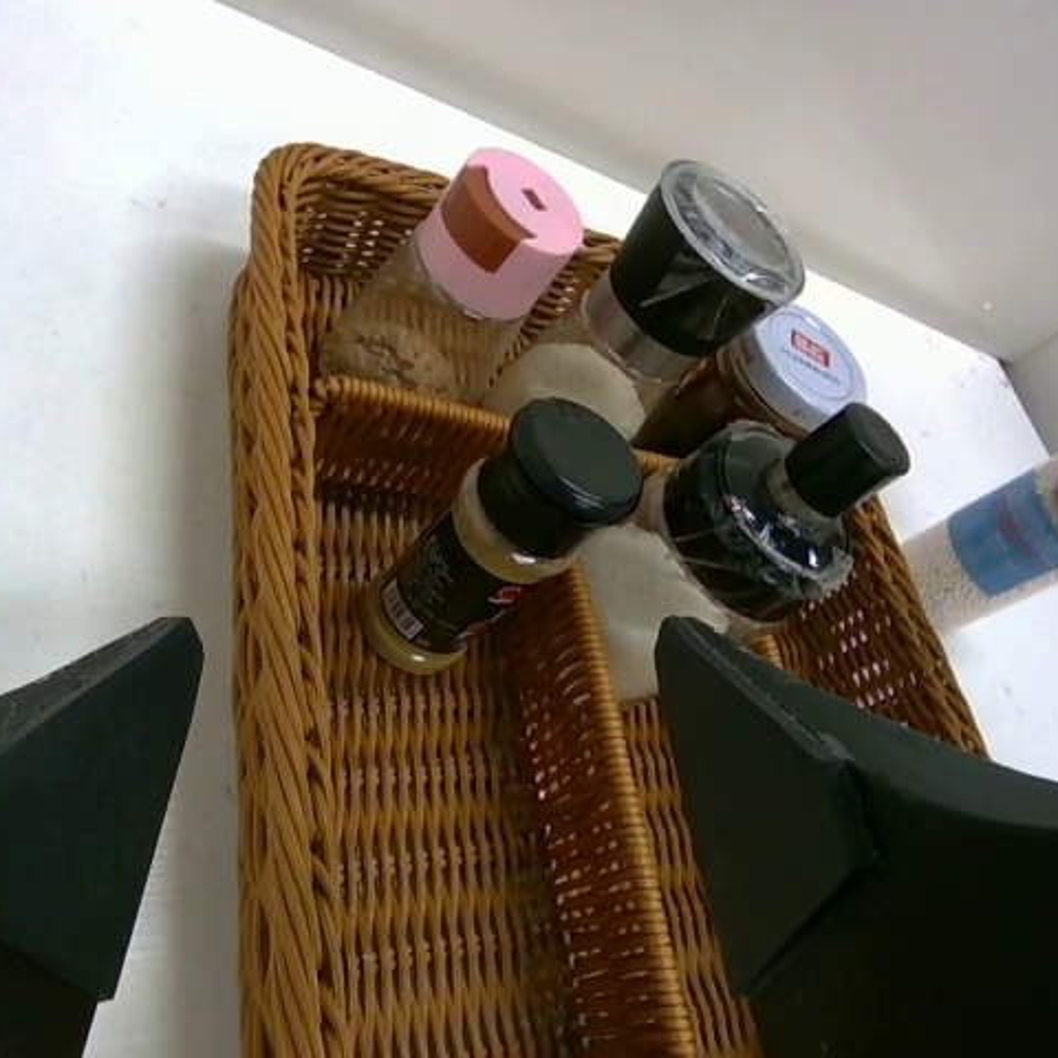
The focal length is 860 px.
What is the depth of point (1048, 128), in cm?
59.6
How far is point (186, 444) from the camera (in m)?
0.309
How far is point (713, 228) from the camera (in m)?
0.277
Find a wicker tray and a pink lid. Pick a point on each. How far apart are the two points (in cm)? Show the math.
Wicker tray: at (470, 876), depth ≈ 26.9 cm
Pink lid: at (503, 230), depth ≈ 26.6 cm
Offset across the image ≈ 20.2 cm
Depth offset = 26.9 − 26.6 = 0.3 cm
Total distance = √(offset across the image² + depth offset²) = √(20.2² + 0.3²) = 20.2 cm
